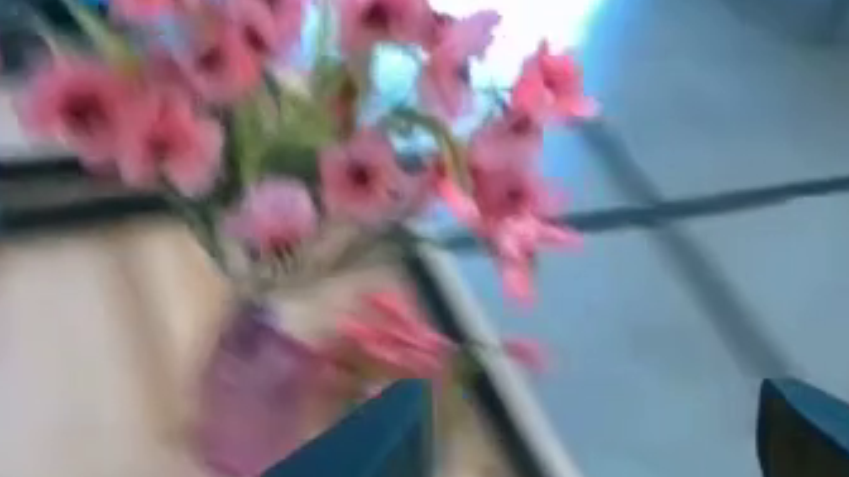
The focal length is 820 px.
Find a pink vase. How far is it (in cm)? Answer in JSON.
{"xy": [258, 379], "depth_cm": 45.6}
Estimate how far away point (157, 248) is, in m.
0.61
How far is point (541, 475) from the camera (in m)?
0.56
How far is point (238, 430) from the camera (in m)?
0.48
